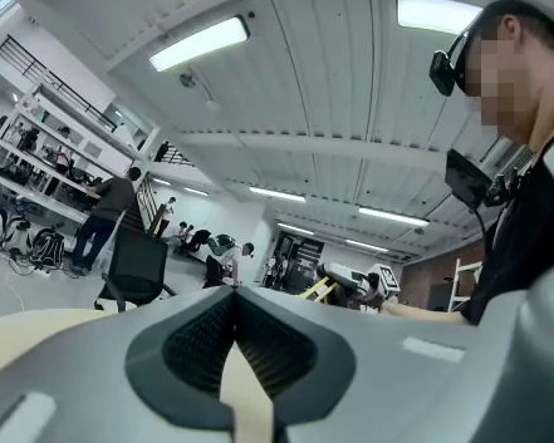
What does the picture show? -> A tilted wide-angle view of a workshop-like room, with gripper jaws in the foreground, a person wearing head-mounted gear on the right and other people in the background.
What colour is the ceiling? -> White
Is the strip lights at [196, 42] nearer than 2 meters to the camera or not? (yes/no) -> yes
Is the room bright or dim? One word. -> Bright
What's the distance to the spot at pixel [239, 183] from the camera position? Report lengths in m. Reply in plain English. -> Along the camera's viewing axis, the spot at pixel [239, 183] is 4.70 meters out.
